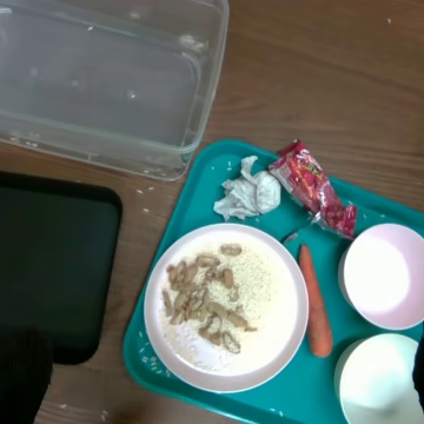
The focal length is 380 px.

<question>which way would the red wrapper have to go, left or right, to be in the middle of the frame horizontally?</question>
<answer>left</answer>
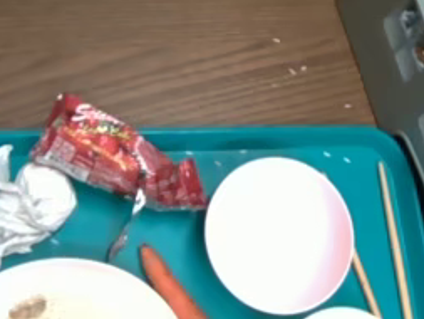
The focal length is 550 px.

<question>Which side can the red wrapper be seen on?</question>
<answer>left</answer>
